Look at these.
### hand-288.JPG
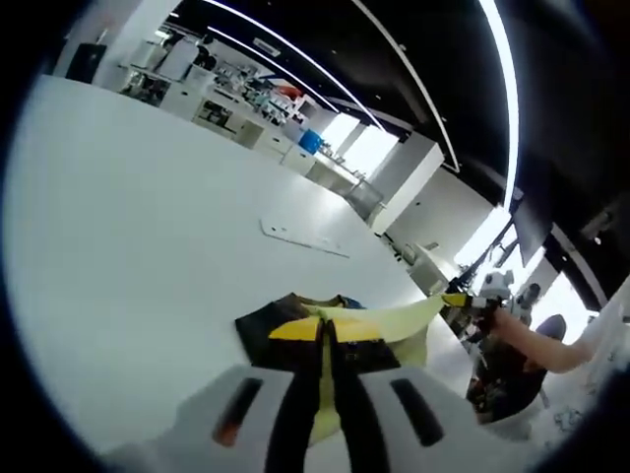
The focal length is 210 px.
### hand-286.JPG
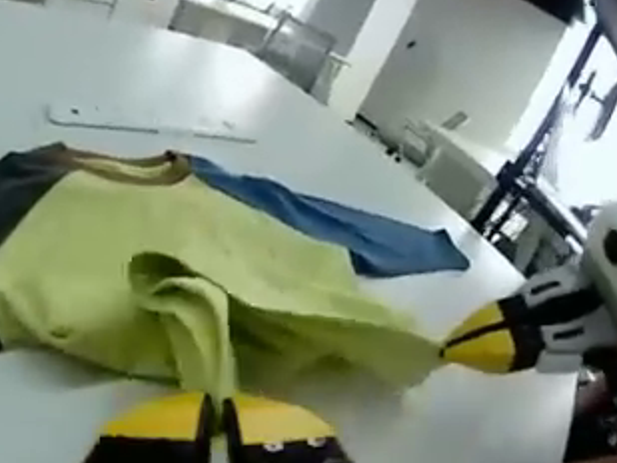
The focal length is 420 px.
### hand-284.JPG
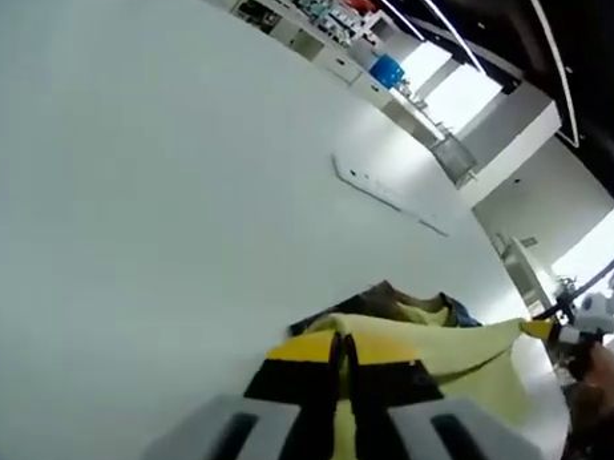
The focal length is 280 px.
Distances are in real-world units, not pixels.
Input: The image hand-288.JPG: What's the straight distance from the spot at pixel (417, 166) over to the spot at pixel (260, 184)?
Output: 170.0 in
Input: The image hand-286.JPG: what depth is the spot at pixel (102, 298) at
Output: 8.6 in
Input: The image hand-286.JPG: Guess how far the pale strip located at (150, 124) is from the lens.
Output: 17.8 in
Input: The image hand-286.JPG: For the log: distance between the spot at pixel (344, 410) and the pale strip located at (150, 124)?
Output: 14.7 in
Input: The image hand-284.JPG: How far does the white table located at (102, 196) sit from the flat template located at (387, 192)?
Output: 15.1 in
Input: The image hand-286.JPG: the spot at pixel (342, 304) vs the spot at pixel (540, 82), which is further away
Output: the spot at pixel (540, 82)
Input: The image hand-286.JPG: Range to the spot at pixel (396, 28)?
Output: 174.0 in
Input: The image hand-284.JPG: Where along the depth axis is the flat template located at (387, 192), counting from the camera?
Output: 16.6 in
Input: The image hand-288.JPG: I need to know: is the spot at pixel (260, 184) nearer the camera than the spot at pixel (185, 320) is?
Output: no
